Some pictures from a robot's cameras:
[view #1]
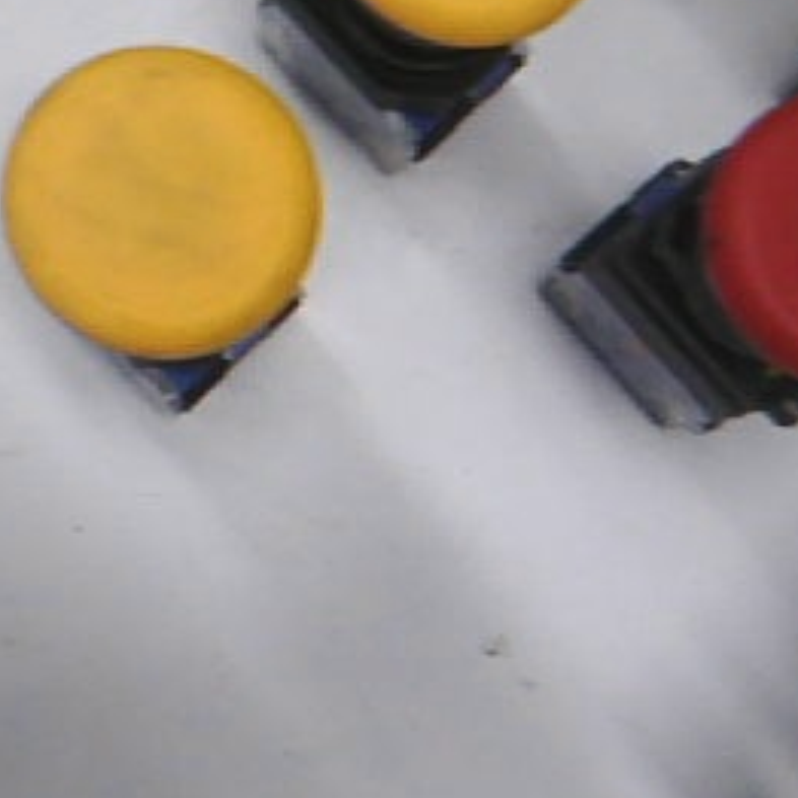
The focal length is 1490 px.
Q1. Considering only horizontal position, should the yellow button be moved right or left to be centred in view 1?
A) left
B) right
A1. B

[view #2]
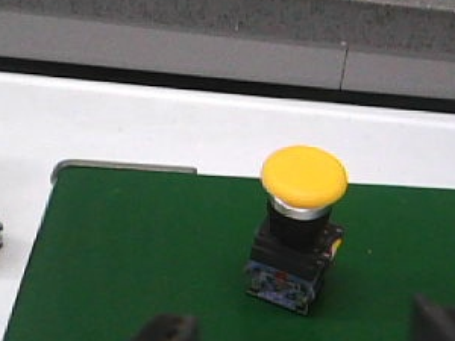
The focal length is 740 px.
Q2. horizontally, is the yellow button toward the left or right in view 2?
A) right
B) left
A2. A

